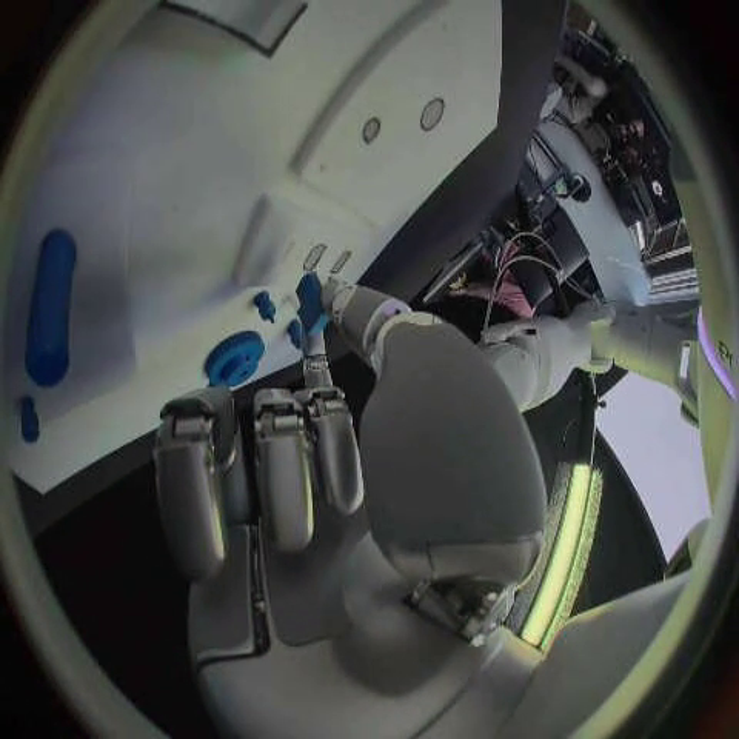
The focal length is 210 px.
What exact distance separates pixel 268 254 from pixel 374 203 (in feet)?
0.295

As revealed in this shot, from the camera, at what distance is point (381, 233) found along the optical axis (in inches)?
7.63

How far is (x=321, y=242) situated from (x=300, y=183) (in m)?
0.049

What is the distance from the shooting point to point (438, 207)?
0.731 ft

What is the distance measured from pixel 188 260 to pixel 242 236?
32mm

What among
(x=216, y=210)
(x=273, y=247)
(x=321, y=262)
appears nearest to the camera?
(x=216, y=210)

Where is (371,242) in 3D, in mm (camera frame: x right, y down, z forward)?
(8, -104, 197)

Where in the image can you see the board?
[154, 154]

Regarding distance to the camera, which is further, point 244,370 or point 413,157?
point 244,370

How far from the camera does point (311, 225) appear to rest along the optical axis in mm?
123

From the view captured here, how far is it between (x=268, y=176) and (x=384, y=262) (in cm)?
20.3

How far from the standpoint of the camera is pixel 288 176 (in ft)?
0.286

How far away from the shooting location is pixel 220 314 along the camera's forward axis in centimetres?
13.1

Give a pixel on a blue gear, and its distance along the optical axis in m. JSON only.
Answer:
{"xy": [234, 359], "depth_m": 0.169}

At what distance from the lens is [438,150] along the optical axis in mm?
128

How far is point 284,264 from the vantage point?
0.134m

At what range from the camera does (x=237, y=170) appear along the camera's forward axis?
0.217 ft

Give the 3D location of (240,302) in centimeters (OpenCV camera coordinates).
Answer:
(-9.4, -4.1, 14.0)

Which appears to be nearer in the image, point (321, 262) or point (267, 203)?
point (267, 203)
